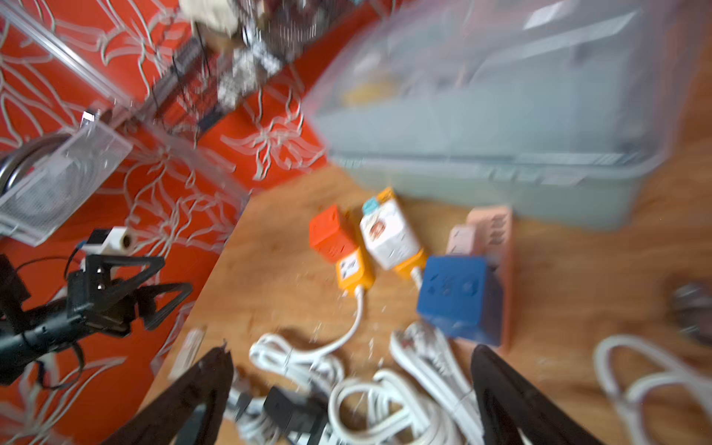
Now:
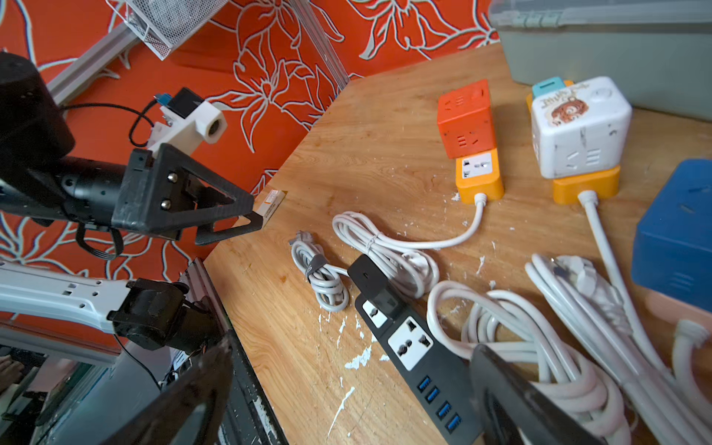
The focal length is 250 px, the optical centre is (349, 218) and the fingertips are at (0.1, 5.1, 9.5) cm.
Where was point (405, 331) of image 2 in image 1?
[324, 442]
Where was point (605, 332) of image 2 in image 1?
[437, 381]
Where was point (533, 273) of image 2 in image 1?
[393, 351]
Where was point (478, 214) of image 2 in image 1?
[360, 305]
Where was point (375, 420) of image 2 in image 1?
out of view
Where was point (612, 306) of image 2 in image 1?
[438, 356]
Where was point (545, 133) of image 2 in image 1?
[369, 246]
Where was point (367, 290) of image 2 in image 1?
[282, 421]
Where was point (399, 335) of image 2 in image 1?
out of view
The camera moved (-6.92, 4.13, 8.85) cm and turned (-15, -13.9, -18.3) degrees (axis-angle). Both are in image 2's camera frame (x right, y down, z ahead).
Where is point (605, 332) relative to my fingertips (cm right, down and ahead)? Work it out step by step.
Same point in image 1: (437, 381)
Lens distortion: small
Corrected for the turn = (437, 381) rotated by (15, 13.9, 18.3) degrees = (448, 337)
Shift in x = 448 - 605 = -157 px
Pixels from centre = 448 - 349 = 99 px
Depth = (focal length * move right - pixels from centre * move ahead) / shift = (250 * (-6.92) - 99 * 8.85) / (-157) = (-1730 - 876.15) / (-157) = -2606.15 / (-157) = 16.6 cm
Right of the camera ~ 17.2 cm
Down from the camera ~ 7.2 cm
Offset = (right, down, depth) - fingertips = (17.2, 7.2, 16.6) - (0.1, 5.1, 9.5) = (17.1, 2.1, 7.1) cm
Between the fingers? no
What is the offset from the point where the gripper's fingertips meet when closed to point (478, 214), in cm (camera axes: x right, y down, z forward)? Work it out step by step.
Same point in image 1: (360, 305)
Lens distortion: small
Corrected for the turn = (360, 305) rotated by (15, 13.9, 18.3) degrees = (402, 247)
Shift in x = 402 - 478 = -76 px
Pixels from centre = 402 - 349 = 53 px
Depth = (focal length * move right - pixels from centre * move ahead) / shift = (250 * (-6.92) - 53 * 8.85) / (-76) = (-1730 - 469.05) / (-76) = -2199.05 / (-76) = 28.9 cm
Right of the camera ~ 15.1 cm
Down from the camera ~ -0.3 cm
Offset = (right, down, depth) - fingertips = (15.1, -0.3, 28.9) - (0.1, 5.1, 9.5) = (15.0, -5.4, 19.4) cm
Between the fingers? no
